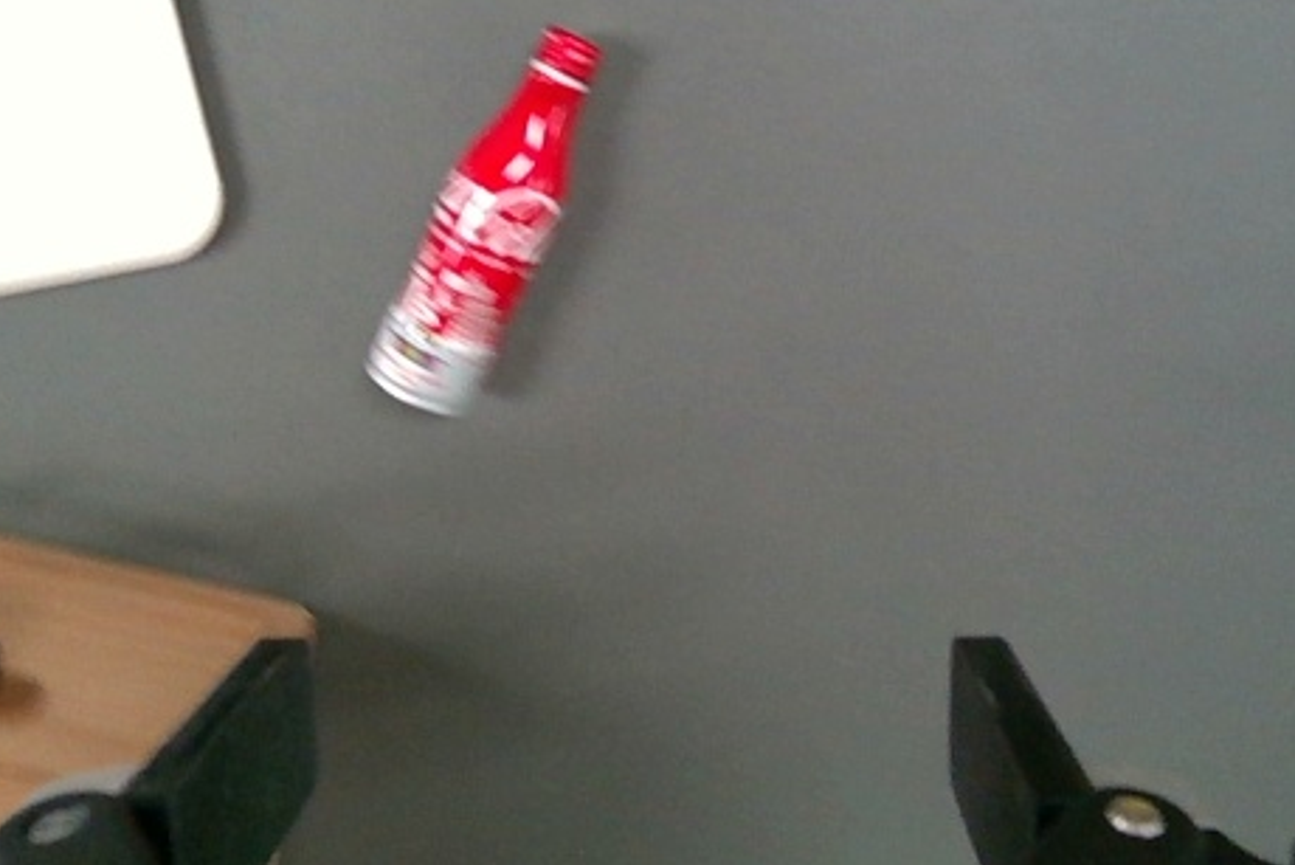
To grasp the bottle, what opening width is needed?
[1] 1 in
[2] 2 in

2

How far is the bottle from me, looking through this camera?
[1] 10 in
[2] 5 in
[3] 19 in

3

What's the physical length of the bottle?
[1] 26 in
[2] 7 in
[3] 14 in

2

